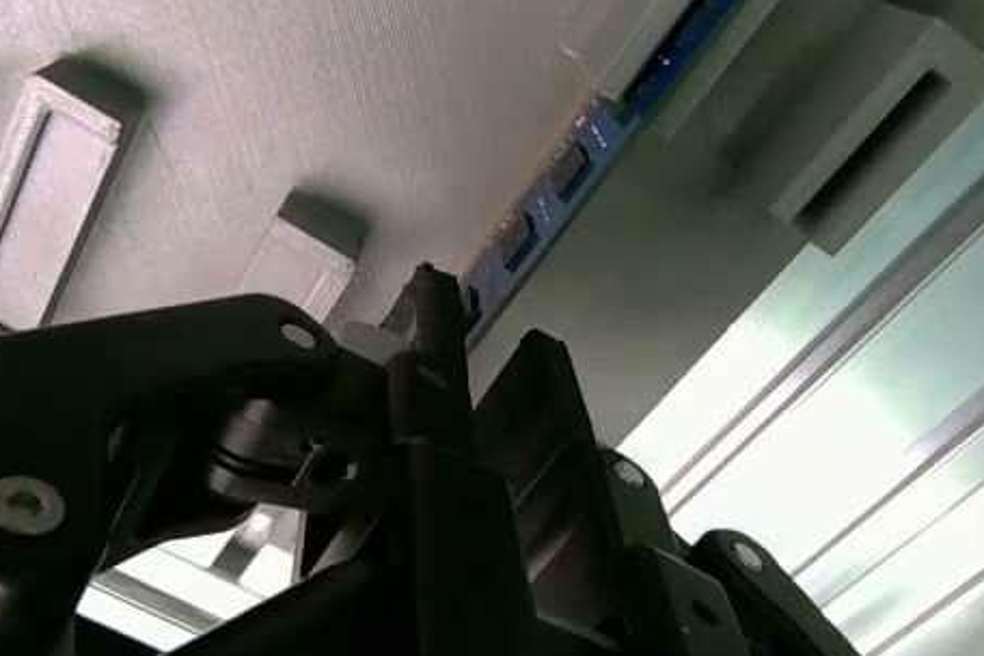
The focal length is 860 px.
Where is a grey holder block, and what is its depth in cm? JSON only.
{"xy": [883, 102], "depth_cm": 12.7}
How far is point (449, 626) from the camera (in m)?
0.07
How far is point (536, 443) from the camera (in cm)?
13.3
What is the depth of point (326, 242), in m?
0.16
